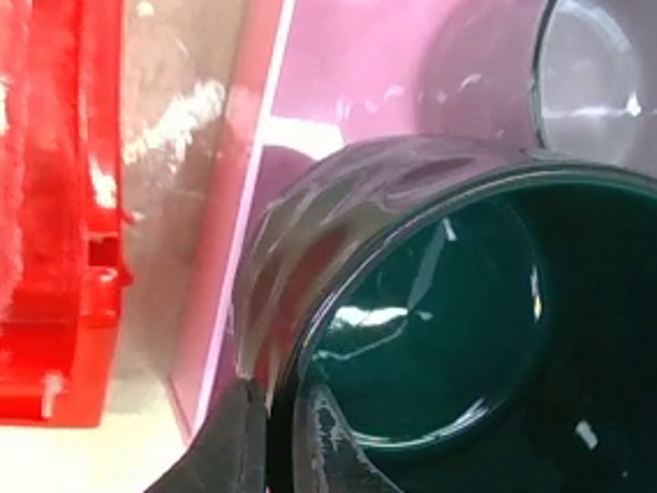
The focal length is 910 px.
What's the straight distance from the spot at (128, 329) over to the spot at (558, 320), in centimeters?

15.1 cm.

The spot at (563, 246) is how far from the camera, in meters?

0.185 m.

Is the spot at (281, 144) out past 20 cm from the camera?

Yep.

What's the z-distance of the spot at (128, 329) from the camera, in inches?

11.5 in.

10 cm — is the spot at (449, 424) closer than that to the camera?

Nope.

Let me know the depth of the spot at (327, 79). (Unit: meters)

0.297 m.

